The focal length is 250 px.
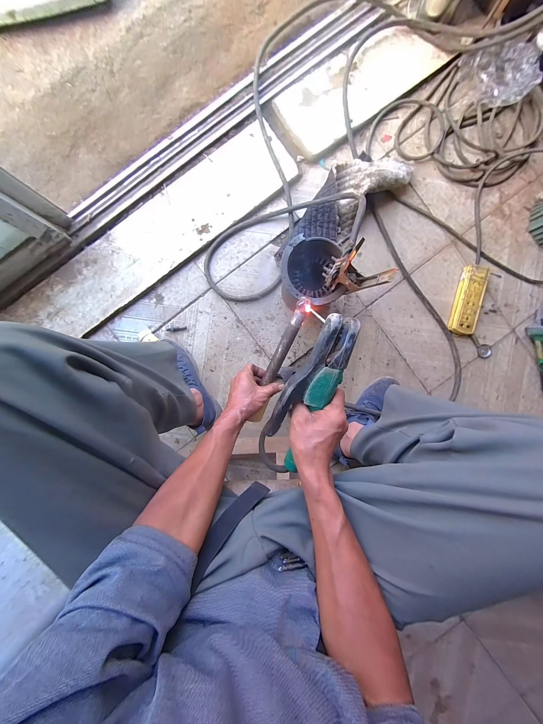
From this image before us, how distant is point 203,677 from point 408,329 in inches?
28.82

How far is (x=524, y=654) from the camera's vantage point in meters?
0.735

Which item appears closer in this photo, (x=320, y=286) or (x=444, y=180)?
(x=320, y=286)

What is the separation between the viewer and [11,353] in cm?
21.7

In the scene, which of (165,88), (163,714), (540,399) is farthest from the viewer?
(540,399)

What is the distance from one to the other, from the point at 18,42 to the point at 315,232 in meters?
0.770

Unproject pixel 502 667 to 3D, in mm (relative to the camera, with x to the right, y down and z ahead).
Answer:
(674, 890, 736)

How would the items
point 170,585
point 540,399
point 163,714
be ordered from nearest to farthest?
point 163,714, point 170,585, point 540,399

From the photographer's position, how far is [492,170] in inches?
25.98

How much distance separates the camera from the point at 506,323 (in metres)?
0.690

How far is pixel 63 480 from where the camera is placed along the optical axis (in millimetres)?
254

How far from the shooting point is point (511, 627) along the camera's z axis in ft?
2.381

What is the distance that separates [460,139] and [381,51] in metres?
0.306

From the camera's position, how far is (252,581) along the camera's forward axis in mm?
297

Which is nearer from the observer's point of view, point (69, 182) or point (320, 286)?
point (320, 286)

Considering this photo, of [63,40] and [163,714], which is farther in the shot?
[63,40]

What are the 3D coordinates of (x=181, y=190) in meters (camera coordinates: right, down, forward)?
(-0.234, -0.444, 0.653)

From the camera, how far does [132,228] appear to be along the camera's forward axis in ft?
2.162

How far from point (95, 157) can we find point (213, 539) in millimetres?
866

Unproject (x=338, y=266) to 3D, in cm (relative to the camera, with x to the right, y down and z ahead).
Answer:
(12.1, -17.3, 45.8)

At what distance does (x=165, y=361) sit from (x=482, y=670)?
123.0 centimetres

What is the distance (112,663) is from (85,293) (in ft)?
2.317

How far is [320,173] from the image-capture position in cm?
67.5
